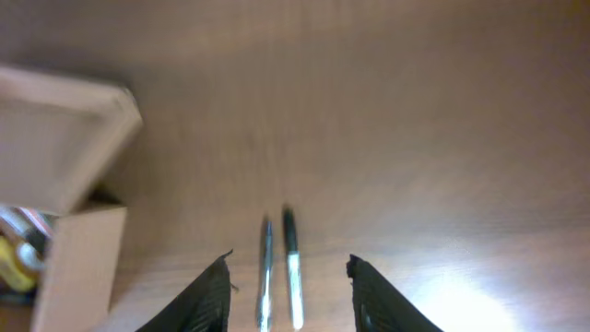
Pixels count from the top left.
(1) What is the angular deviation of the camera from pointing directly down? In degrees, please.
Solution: 2
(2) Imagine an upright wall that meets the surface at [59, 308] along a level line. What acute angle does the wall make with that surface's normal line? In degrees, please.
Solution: 82
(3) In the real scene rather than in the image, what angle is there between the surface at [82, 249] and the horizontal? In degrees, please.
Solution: 84
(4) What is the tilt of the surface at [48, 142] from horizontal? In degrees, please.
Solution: 53
